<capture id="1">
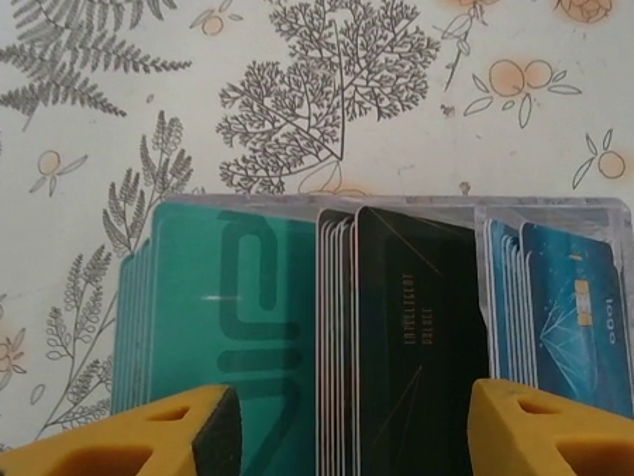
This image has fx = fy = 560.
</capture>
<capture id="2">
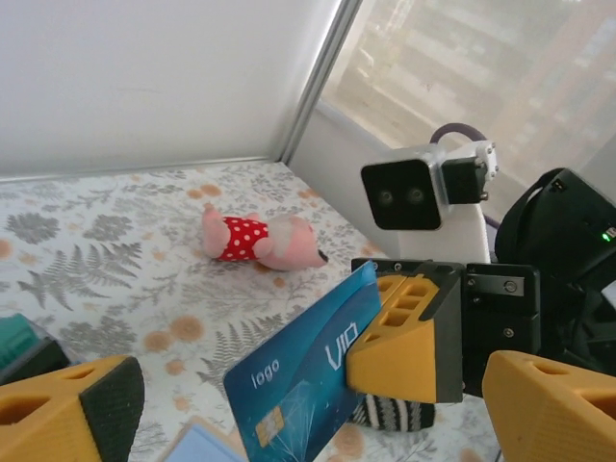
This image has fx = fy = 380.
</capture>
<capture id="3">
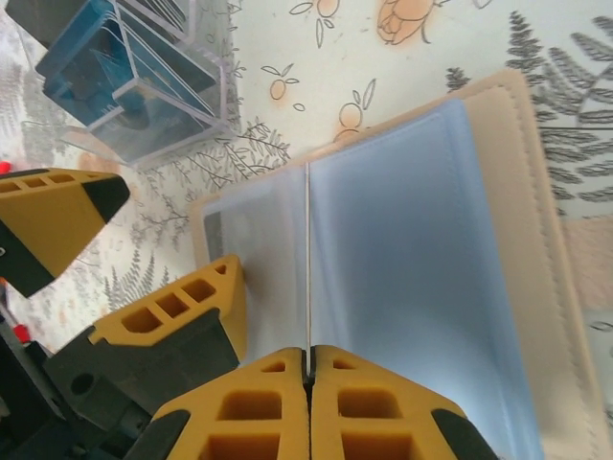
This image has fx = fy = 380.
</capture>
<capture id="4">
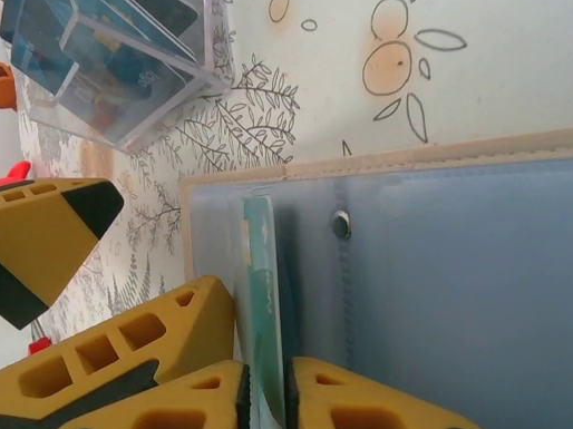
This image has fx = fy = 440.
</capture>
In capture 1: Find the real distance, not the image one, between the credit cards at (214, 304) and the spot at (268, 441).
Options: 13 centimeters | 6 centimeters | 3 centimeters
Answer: 3 centimeters
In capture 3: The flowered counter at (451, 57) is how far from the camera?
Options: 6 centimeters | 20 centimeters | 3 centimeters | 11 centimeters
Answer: 11 centimeters
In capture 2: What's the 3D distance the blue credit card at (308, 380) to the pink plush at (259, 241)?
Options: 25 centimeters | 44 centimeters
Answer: 44 centimeters
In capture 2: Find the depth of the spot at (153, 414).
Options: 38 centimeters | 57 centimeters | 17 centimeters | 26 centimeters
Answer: 38 centimeters
